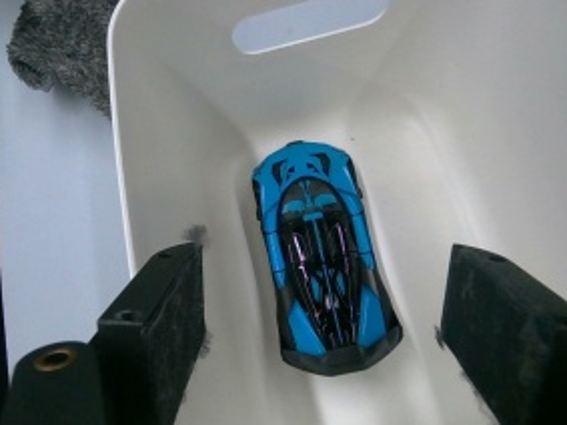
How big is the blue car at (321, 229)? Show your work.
Actual size ≈ 14.7 cm
Opposite edges: (306, 142), (346, 371)
Size in the image = √((346 - 306)² + (371 - 142)²) = 232 px
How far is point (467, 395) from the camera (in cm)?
25.7
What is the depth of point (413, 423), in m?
0.256
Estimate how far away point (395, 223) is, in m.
0.293
